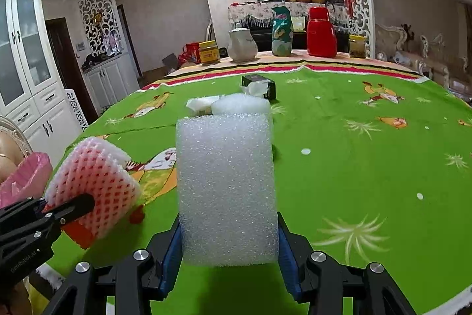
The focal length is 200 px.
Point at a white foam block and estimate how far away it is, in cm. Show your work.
Location: (225, 170)
Endpoints: (221, 115), (231, 265)
Apparent size = √((231 − 221)² + (265 − 115)²) = 150 px
Physical size ≈ 8.0 cm
Distance from the camera = focal length × physical size ÷ apparent size = 200 × 8.0 ÷ 150 = 10.7 cm
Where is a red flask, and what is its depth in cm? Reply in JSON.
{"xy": [321, 34], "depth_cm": 65.4}
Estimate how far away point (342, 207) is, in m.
0.17
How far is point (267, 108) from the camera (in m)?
0.23
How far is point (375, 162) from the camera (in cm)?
20.1
